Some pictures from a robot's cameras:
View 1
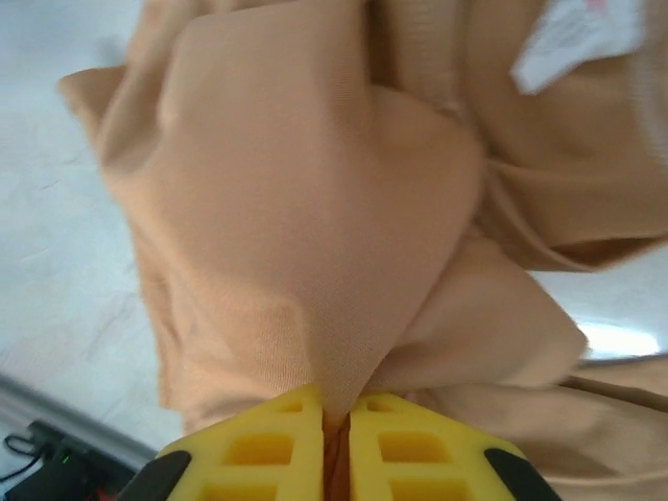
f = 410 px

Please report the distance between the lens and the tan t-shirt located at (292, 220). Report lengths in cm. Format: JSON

{"result_cm": 9.6}

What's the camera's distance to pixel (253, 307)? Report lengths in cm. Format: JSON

{"result_cm": 9.3}

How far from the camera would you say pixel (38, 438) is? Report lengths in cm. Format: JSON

{"result_cm": 46.8}

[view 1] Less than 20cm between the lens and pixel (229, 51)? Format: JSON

{"result": true}

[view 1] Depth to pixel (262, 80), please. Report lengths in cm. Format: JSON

{"result_cm": 11.4}

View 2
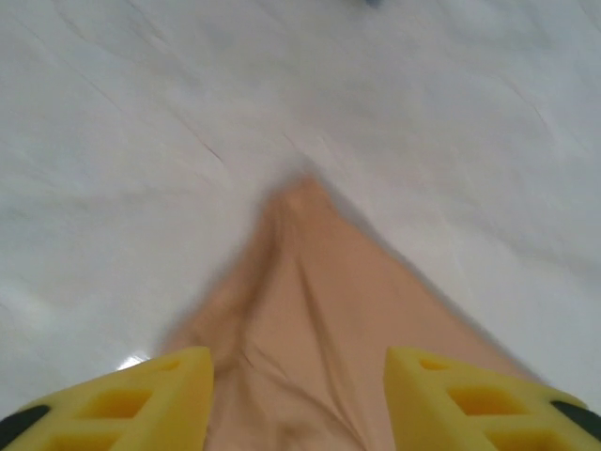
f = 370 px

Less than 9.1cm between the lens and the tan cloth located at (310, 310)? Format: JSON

{"result": false}

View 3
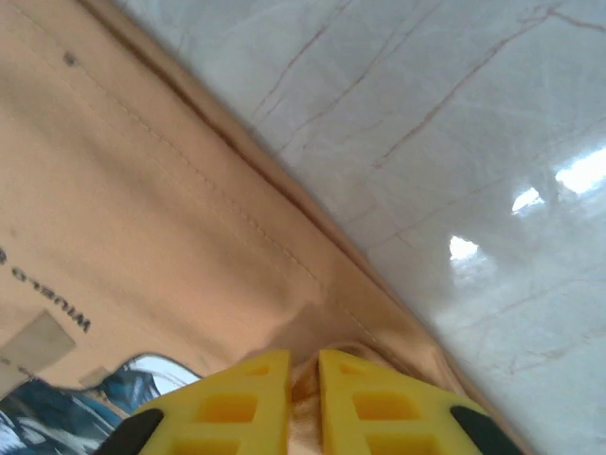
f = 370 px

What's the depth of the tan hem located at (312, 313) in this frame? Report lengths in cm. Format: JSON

{"result_cm": 10.0}

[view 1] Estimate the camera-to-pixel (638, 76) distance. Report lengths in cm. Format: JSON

{"result_cm": 11.8}

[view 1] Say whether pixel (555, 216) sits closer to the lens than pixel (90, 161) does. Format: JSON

{"result": true}

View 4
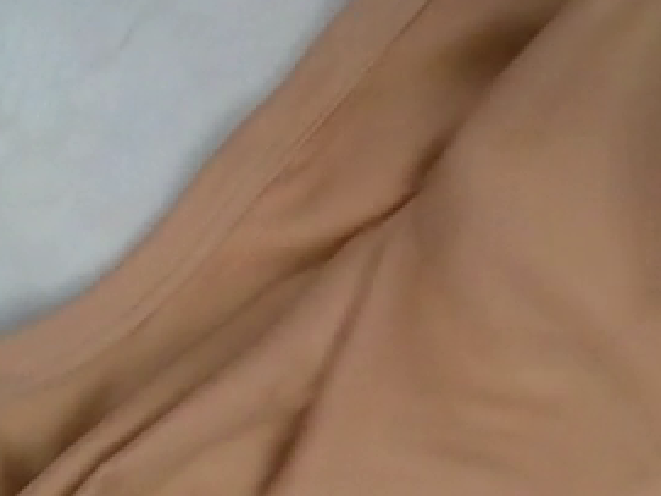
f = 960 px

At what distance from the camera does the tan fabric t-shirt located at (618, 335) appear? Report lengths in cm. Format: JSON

{"result_cm": 22.0}

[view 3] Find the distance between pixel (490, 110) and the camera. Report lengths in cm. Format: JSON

{"result_cm": 6.9}

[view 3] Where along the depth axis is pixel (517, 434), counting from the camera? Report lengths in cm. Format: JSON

{"result_cm": 10.8}

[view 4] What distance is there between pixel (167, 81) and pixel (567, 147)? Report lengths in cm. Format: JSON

{"result_cm": 9.1}

